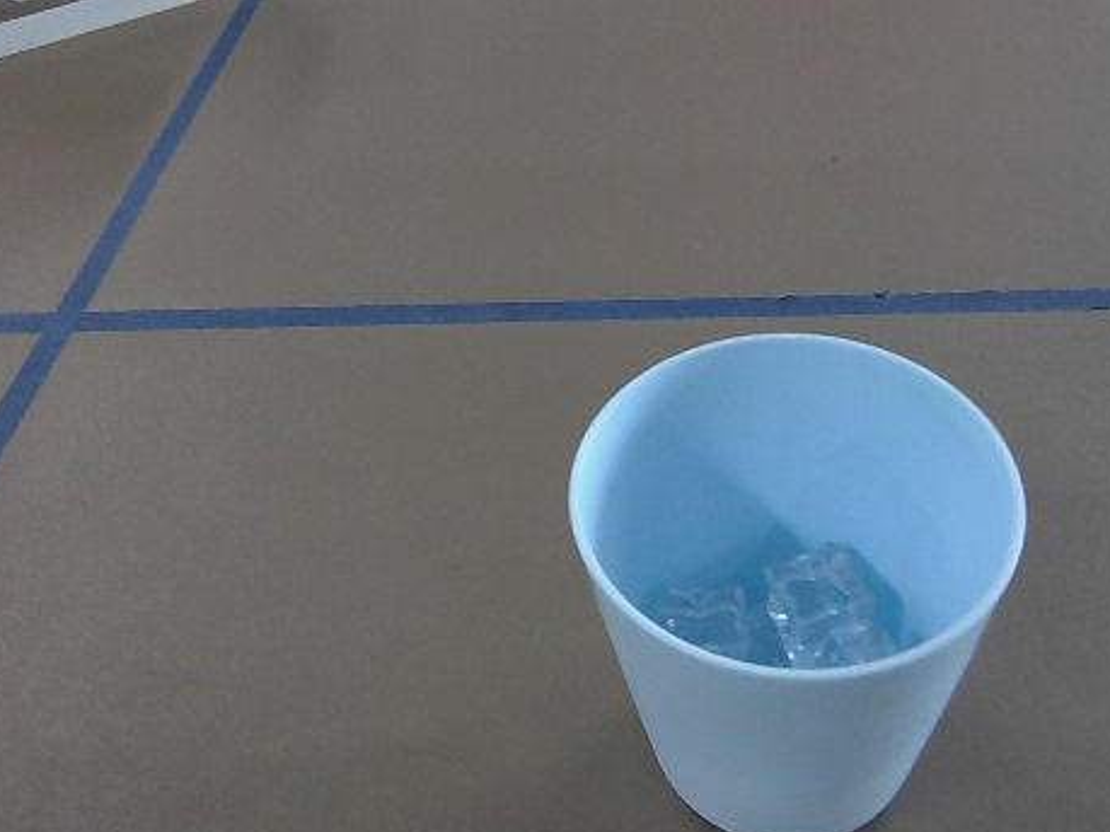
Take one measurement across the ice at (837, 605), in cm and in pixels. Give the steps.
True size ~ 2.2 cm
Edges: (777, 628), (877, 591)
Apparent size = sqrt((877 - 777)**2 + (628 - 591)**2) = 107 px
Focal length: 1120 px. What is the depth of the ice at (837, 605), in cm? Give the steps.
Depth = focal length * true size / apparent size = 1120 * 2.2 / 107 = 23.0 cm
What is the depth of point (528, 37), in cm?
48.8
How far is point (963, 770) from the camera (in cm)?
24.4
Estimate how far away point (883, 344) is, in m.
0.340
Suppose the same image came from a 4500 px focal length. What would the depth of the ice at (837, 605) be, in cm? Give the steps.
Depth = focal length * true size / apparent size = 4500 * 2.2 / 107 = 92.5 cm
